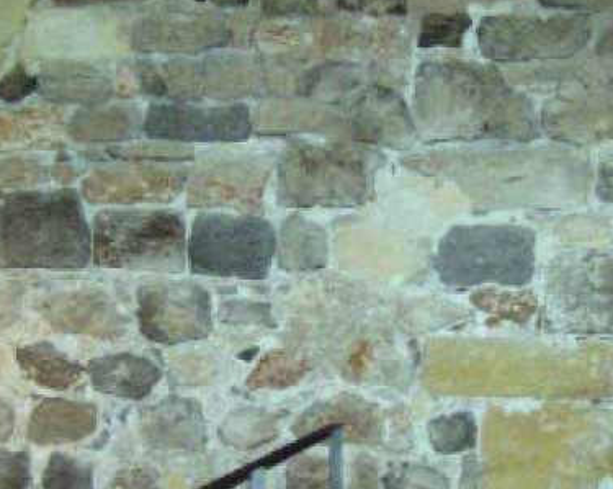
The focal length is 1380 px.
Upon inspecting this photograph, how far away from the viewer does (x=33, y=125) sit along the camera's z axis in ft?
13.0

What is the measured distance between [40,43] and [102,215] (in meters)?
0.52

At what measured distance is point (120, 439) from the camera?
153 inches

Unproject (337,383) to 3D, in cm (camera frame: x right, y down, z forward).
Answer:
(9, 38, 377)

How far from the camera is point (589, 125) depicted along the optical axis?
12.1 feet

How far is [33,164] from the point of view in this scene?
3.96 meters

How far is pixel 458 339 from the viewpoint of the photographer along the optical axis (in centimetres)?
371

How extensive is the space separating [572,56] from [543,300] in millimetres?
662

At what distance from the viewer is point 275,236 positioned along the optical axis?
12.5 ft

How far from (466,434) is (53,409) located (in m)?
1.18

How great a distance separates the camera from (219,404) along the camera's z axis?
3.84 m

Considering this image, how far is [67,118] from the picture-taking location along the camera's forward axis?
3945mm

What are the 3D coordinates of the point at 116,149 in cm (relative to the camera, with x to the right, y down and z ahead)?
(-53, -27, 392)

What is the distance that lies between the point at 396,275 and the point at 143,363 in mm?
758

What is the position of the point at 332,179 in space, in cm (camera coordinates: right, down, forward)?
(7, -18, 379)

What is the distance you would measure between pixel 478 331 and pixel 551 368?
22cm

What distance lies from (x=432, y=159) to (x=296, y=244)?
440 mm

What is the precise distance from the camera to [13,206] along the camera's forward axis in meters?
3.97
